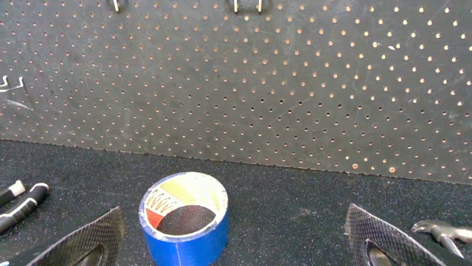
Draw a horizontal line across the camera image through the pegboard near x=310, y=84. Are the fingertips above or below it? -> The fingertips appear below the pegboard near x=310, y=84 in the camera image.
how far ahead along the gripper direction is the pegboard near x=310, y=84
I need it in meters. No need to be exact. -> 0.24 m from the fingertips.
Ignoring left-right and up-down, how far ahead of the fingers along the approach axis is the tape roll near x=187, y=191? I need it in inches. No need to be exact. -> About 6 in along the axis.
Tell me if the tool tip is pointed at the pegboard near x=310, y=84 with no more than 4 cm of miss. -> Nope
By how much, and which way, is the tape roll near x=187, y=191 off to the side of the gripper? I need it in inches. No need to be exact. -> From here, 2 in to the left.
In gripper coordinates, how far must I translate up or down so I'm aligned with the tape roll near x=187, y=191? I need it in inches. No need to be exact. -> Move 5 in down.
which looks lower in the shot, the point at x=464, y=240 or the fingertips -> The point at x=464, y=240 is lower in the shot.
